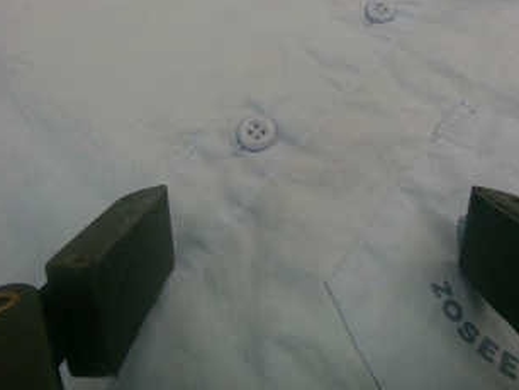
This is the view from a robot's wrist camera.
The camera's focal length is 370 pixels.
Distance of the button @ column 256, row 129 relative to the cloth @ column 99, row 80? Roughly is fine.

3 in

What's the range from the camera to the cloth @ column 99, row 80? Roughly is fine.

6 in

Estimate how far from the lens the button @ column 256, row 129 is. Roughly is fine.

6 in

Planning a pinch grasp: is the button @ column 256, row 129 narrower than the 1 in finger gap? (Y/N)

Y

